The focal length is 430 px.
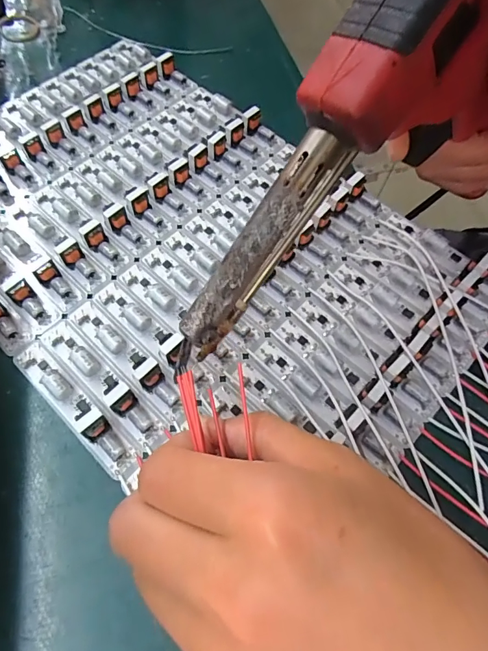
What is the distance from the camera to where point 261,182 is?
0.242 m

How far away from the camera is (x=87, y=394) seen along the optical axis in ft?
0.609

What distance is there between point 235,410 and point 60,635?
0.100m

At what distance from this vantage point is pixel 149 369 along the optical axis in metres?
0.178

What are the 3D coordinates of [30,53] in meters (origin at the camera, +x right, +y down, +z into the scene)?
(-0.155, -0.197, 0.293)

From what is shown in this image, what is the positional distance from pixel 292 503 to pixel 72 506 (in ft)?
0.341

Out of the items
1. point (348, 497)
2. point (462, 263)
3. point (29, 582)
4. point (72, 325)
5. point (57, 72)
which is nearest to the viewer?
point (348, 497)

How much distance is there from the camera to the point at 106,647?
0.150 metres

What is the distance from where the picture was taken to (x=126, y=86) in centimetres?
25.9

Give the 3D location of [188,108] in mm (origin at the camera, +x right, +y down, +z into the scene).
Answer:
(-36, -139, 266)

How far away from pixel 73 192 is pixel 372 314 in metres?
0.173

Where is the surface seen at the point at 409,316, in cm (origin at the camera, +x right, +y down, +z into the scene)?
(7.9, -0.5, 21.1)

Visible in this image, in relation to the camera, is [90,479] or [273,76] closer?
[90,479]

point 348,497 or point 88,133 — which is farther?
point 88,133

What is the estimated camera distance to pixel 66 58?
0.950 feet

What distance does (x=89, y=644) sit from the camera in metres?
0.150

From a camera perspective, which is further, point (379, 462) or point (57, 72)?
point (57, 72)

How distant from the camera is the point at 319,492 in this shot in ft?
0.367

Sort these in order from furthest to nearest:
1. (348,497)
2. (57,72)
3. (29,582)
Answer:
(57,72) > (29,582) > (348,497)

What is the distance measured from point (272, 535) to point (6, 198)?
223mm

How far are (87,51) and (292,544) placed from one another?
33.0 cm

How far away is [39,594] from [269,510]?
10.7 centimetres

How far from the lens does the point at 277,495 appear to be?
108 millimetres
